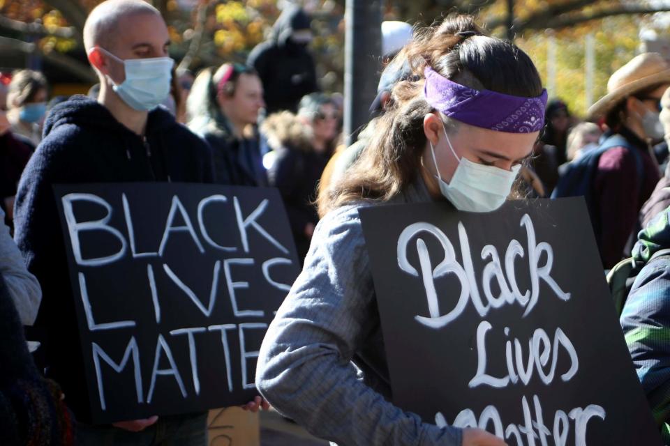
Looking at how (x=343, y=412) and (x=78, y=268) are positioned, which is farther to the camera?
(x=78, y=268)

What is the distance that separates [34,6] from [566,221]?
12.8 m

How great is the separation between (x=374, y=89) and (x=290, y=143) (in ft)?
4.43

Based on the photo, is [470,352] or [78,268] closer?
[470,352]

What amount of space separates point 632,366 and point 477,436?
655 mm

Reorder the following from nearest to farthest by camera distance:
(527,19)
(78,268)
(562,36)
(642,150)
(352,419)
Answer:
(352,419) → (78,268) → (642,150) → (527,19) → (562,36)

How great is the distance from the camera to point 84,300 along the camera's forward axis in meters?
3.15

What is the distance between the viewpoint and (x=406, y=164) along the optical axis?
2.36 m

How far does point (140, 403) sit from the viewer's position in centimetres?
321

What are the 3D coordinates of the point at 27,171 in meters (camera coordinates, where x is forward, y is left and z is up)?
(3.27, 1.00, 0.17)

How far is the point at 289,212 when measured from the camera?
6.88 m

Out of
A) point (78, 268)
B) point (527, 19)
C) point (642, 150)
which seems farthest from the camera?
point (527, 19)

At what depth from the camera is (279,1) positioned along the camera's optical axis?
719 inches

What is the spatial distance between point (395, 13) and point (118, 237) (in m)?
12.0

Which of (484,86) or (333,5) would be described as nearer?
(484,86)

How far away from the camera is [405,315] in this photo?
213 cm

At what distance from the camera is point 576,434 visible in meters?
2.38

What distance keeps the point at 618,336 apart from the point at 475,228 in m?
0.51

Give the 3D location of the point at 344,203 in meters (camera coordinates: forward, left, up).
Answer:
(2.29, -0.02, 0.04)

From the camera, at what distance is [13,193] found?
4.78m

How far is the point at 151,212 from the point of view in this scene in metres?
3.39

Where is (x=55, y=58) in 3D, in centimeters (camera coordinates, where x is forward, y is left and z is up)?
(1503, 418, 247)

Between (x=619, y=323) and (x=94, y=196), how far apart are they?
169 cm
